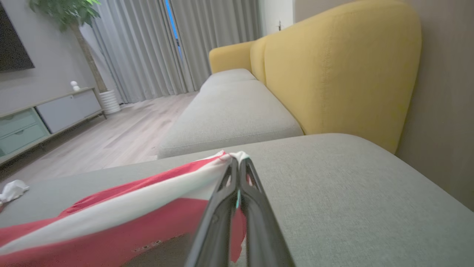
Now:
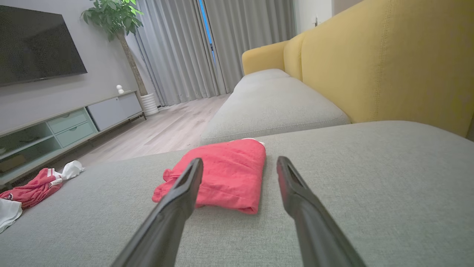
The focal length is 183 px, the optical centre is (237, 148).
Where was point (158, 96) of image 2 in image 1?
[120, 93]
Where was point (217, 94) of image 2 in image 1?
[185, 91]
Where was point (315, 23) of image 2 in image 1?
[279, 27]
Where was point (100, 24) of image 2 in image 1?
[50, 13]
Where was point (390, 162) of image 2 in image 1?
[319, 181]
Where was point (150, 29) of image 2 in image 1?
[108, 19]
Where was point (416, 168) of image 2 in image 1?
[339, 187]
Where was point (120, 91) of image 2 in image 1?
[76, 88]
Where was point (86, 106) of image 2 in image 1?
[34, 106]
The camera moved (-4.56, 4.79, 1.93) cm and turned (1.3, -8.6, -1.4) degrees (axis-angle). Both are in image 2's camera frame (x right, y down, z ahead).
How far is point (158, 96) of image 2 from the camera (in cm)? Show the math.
Match in image 1: (120, 93)
Lens distortion: small
Without the rotation = (120, 93) rotated by (-1.3, 8.6, 1.4) degrees = (157, 99)
Disparity in y = 99 - 96 = 3 px, too small to triangulate
Depth ≈ 396.2 cm
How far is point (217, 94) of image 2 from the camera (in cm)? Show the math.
Match in image 1: (185, 91)
Lens distortion: small
Without the rotation = (185, 91) rotated by (-1.3, 8.6, 1.4) degrees = (215, 96)
Disparity in x = 215 - 217 = -2 px, too small to triangulate
Depth ≈ 379.2 cm
